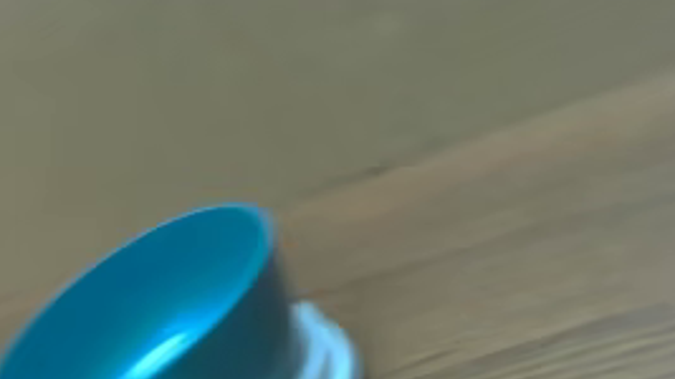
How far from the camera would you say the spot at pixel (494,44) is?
About 59.9 cm.
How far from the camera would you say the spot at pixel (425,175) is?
About 62.0 cm.
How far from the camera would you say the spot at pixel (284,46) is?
About 63.8 cm.
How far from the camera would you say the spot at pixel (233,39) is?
About 64.4 cm.
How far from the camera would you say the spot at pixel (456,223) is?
About 53.8 cm.
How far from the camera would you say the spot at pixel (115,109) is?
About 70.6 cm.
